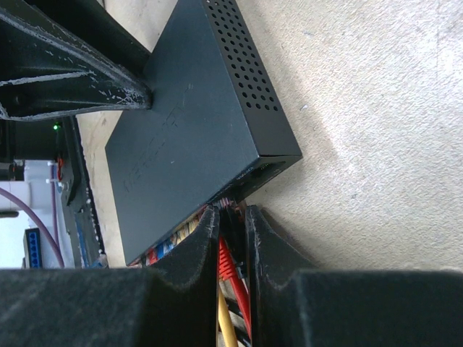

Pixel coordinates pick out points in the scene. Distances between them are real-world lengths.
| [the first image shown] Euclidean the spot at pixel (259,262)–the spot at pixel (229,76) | 3.1 inches. |
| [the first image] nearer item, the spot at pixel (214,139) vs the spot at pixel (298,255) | The spot at pixel (298,255). |
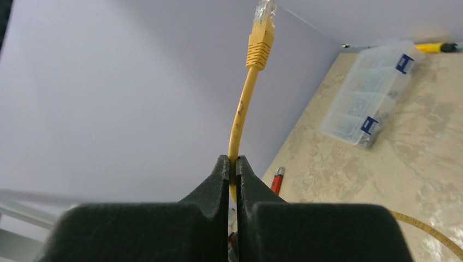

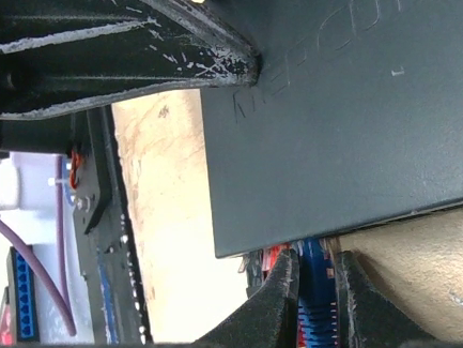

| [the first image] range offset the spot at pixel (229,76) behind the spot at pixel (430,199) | 1.4 inches. |
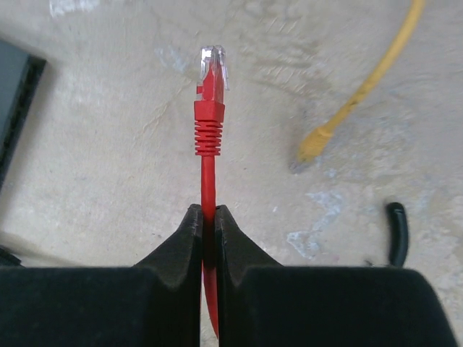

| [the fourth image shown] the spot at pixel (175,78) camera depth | 8.9 inches. |
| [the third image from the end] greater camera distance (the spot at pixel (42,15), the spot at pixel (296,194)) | The spot at pixel (42,15). |
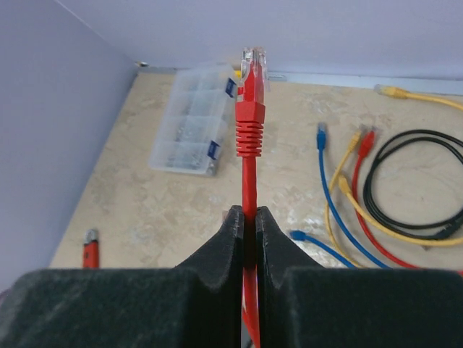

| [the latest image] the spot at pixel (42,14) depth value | 25.9 inches. |
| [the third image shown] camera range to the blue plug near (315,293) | 4.9 inches. |
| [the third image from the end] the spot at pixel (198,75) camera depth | 6.1 inches. |
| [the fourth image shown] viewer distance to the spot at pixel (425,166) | 10.4 inches. |
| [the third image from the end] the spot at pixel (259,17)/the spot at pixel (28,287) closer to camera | The spot at pixel (259,17). |
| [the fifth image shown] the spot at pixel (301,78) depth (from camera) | 20.5 inches. |
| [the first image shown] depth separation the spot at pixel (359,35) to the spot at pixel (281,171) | 1.1 inches. |
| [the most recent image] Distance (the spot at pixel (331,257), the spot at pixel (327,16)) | 12.1 inches. |
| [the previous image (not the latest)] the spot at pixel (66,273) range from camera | 1.2 inches. |
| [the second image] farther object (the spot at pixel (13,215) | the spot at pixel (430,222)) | The spot at pixel (13,215). |
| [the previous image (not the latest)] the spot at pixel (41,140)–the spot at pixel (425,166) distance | 11.8 inches. |
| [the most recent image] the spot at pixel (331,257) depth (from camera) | 15.6 inches. |
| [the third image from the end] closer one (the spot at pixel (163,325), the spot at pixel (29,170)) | The spot at pixel (163,325). |
